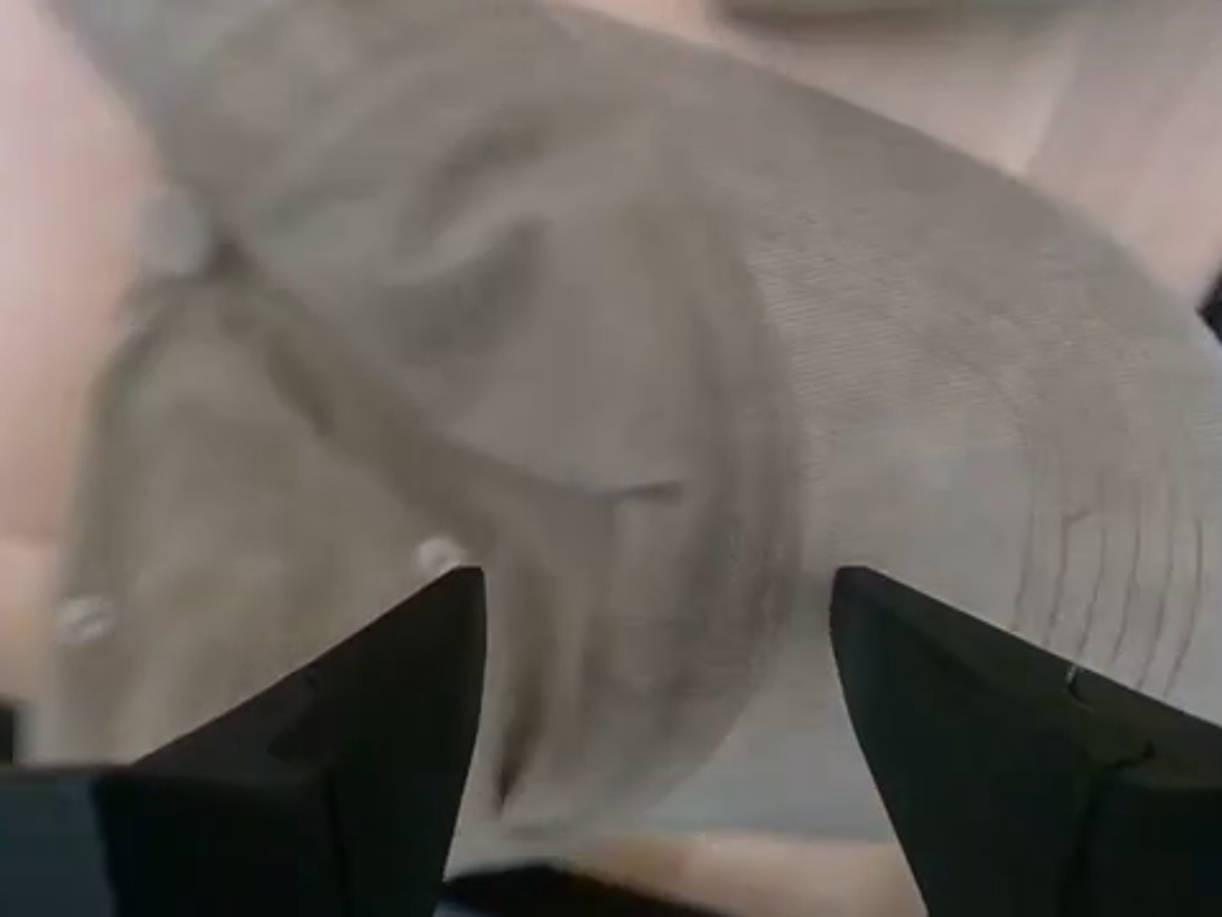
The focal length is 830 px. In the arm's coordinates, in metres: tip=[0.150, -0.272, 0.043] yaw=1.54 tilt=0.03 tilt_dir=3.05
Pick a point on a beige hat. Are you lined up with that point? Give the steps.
Beige hat: at (609, 329)
Going straight down, the gripper lands at: (652, 531)
Offset right in the image ≈ -0.007 m
Offset up in the image ≈ 0.033 m
Image right, in the arm's axes = (cos(yaw), sin(yaw)) = (cos(1.54), sin(1.54)) = (0.031, 1.000)
Image up, in the arm's axes = (-sin(yaw), cos(yaw)) = (-1.000, 0.031)
Move = offset right × image right + offset up × image up = -0.007 × (0.031, 1.000) + 0.033 × (-1.000, 0.031) = (-0.033, -0.006) m
Goal = tip + move = (0.150, -0.272) + (-0.033, -0.006) = (0.117, -0.278) m
Length of the move = √((-0.033)² + (-0.006)²) = 0.034 m
Lined up (within 0.02 m)? 0.034 ≥ 0.02, so no
